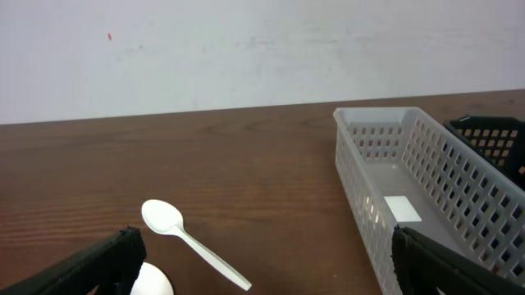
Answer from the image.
Operator: Horizontally, is the gripper to the left or right of the white basket at (402, 158) in the frame?
[A] right
[B] left
Robot: [B] left
Operator: Which 3D move takes the black basket at (493, 134) to the white basket at (402, 158), stated as camera left/right, up/down and forward/back distances?
[A] 4.5 in right, 1.4 in up, 1.2 in forward
[B] 4.5 in right, 1.4 in down, 1.2 in forward
[C] 4.5 in left, 1.4 in down, 1.2 in forward
[D] 4.5 in left, 1.4 in up, 1.2 in forward
Robot: [C] 4.5 in left, 1.4 in down, 1.2 in forward
Operator: Direction check: does moving the black basket at (493, 134) to the spoon at (161, 214) mean going left or right in the image?
[A] left
[B] right
Robot: [A] left
Operator: Direction in the image for moving the spoon at (161, 214) to the white basket at (402, 158)? Select up or down.
[A] down
[B] up
Robot: [B] up
